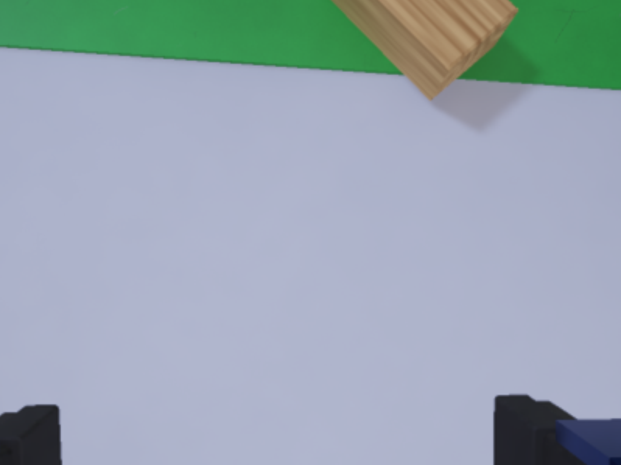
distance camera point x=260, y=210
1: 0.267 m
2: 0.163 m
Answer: 1
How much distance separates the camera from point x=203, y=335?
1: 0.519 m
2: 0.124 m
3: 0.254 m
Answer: 3
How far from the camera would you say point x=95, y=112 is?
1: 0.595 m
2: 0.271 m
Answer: 2
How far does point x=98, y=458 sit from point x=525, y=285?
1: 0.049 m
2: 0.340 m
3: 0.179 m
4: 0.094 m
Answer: 3
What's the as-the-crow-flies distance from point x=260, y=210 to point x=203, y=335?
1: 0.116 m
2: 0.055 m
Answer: 2
